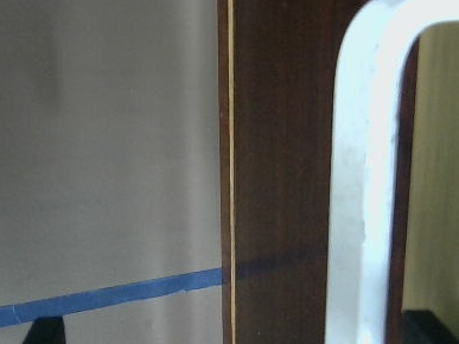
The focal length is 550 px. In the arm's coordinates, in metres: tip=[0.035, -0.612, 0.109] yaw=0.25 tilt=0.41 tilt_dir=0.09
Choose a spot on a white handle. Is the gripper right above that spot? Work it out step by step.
White handle: at (380, 37)
Where the gripper would land: (122, 212)
Offset right in the picture ≈ 0.011 m
Offset up in the picture ≈ 0.082 m
Picture right, in the arm's axes = (cos(yaw), sin(yaw)) = (cos(0.25), sin(0.25)) = (0.969, 0.247)
Picture up, in the arm's axes = (-sin(yaw), cos(yaw)) = (-0.247, 0.969)
Move = offset right * picture right + offset up * picture up = 0.011 * (0.969, 0.247) + 0.082 * (-0.247, 0.969) = (-0.010, 0.082) m
New position = tip + move = (0.035, -0.612) + (-0.010, 0.082) = (0.025, -0.530) m
Length of the move = sqrt((-0.010)^2 + 0.082^2) = 0.083 m
Lined up (within 0.02 m)? 0.083 >= 0.02, so no
